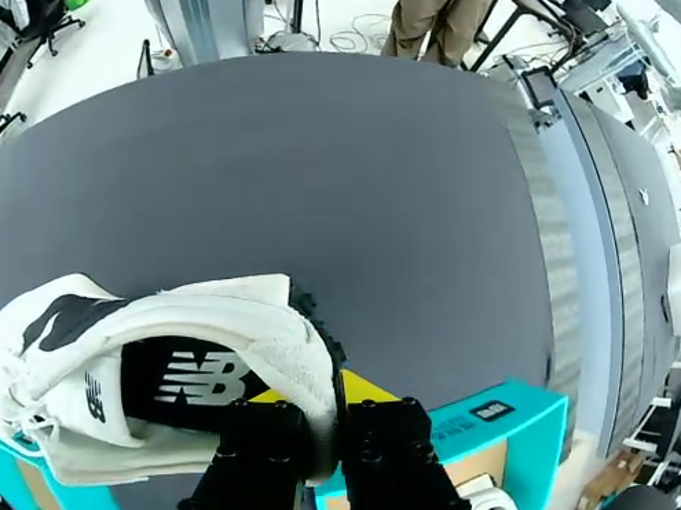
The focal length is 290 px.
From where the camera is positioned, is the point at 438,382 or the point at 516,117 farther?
the point at 516,117

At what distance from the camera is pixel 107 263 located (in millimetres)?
339

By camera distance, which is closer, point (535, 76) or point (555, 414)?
point (555, 414)

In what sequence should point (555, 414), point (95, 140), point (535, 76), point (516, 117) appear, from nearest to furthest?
point (555, 414)
point (95, 140)
point (516, 117)
point (535, 76)

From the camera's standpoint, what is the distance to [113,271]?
33.9 cm

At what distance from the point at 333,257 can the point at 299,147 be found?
17.8cm

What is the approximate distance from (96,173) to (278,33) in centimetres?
99.9

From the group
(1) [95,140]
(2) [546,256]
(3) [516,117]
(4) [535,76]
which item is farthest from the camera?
(4) [535,76]

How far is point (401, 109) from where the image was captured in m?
0.471

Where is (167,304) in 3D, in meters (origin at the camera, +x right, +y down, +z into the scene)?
(-0.065, 0.019, 0.095)

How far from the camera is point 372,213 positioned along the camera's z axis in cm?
42.4

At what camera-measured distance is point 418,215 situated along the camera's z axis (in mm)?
438

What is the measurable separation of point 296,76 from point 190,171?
25.2cm

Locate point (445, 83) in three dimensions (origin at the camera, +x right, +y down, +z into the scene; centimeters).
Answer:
(22.5, -36.4, 51.0)

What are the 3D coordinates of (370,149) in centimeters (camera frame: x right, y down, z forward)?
(5.0, -17.0, 44.3)

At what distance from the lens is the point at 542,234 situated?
0.488 m

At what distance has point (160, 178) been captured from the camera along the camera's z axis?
14.78 inches

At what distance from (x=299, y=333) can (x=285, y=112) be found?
42.5cm

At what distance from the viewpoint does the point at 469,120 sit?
50.0 cm

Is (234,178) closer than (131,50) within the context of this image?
Yes

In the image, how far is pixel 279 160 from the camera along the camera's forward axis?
413mm

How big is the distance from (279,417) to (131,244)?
15.91 inches

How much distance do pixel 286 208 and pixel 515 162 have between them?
18.47 inches
